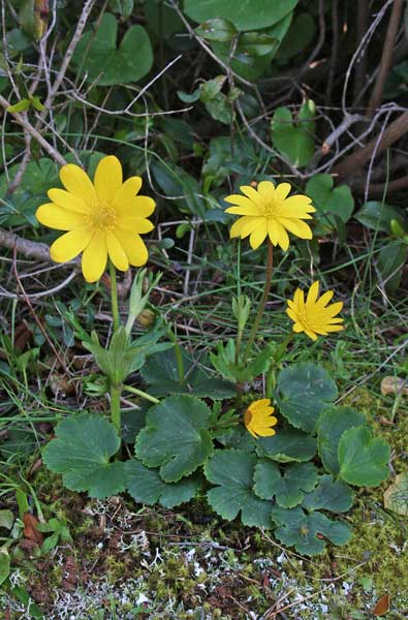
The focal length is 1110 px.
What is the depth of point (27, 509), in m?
0.54
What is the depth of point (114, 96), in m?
0.73
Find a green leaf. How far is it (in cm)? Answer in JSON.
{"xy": [193, 375], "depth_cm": 59.9}
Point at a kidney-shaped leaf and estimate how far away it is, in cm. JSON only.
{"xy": [176, 437], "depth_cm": 54.2}
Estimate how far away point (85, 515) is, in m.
0.55
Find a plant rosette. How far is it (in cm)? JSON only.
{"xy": [236, 459], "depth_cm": 53.9}
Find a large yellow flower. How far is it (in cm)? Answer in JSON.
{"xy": [98, 218], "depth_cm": 50.1}
